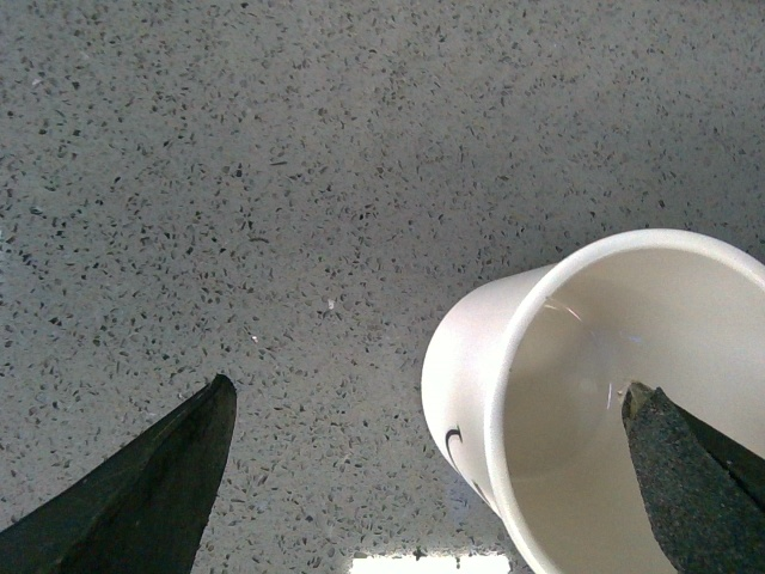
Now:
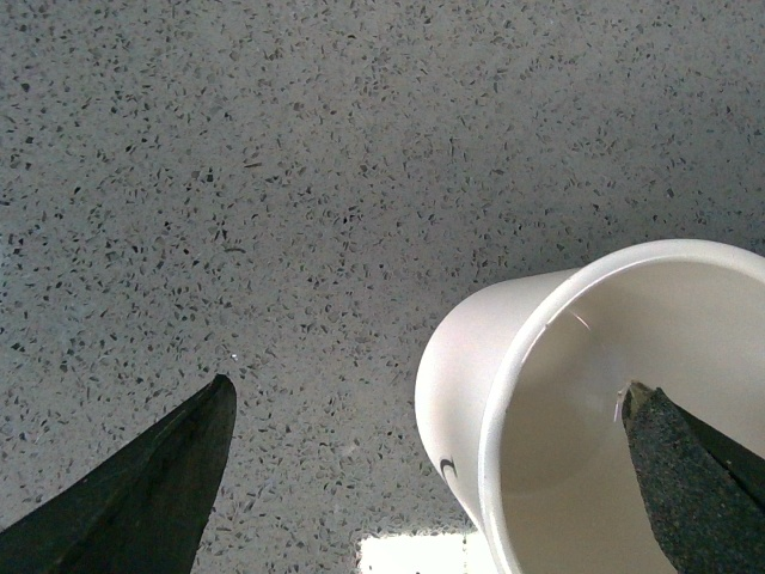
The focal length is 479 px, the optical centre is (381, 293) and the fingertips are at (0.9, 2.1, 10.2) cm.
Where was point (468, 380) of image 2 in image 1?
[472, 359]
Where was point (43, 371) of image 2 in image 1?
[77, 344]
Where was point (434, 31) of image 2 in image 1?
[447, 49]
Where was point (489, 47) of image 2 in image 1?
[497, 65]
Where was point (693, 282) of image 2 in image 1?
[680, 274]
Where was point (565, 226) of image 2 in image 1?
[564, 230]
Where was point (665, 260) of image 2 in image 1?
[650, 247]
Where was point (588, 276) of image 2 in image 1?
[580, 260]
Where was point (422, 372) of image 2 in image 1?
[428, 359]
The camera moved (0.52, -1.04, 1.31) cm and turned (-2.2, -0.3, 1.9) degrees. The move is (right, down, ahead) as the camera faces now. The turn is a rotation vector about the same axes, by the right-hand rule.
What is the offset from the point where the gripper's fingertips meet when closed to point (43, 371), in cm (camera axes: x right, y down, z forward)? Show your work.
Match in image 1: (77, 344)
Lens distortion: small
With the camera's turn undone = (77, 344) rotated by (2.2, 0.3, -1.9) degrees = (83, 335)
Shift in x = 83 − 43 = 40 px
Pixels from centre = 83 − 381 = -298 px
Depth = (focal length × move right − pixels from centre × move ahead) / shift = (479 × 0.52 − (-298) × 1.31) / 40 = (249.08 − (-390.38)) / 40 = 639.46 / 40 = 16.0 cm
Right of the camera = (x − centre x) × depth / focal length = (43 − 381) × 16.0 / 479 = -11.3 cm
Down from the camera = (y − centre y) × depth / focal length = (371 − 293) × 16.0 / 479 = 2.6 cm
Offset = (right, down, depth) − fingertips = (-11.3, 2.6, 16.0) − (0.9, 2.1, 10.2) = (-12.2, 0.5, 5.8) cm
Is that point where the fingertips would close? no
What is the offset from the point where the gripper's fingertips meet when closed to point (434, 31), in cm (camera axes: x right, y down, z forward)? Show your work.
Match in image 1: (447, 49)
Lens distortion: small
With the camera's turn undone = (447, 49) rotated by (2.2, 0.3, -1.9) degrees = (442, 23)
Shift in x = 442 − 434 = 8 px, too small to triangulate
Estimated depth ≈ 18.2 cm
Right of the camera = (x − centre x) × depth / focal length = (434 − 381) × 18.2 / 479 = 2.0 cm
Down from the camera = (y − centre y) × depth / focal length = (31 − 293) × 18.2 / 479 = -10.0 cm
Offset = (right, down, depth) − fingertips = (2.0, -10.0, 18.2) − (0.9, 2.1, 10.2) = (1.1, -12.1, 8.0) cm
Is that point where the fingertips would close? no
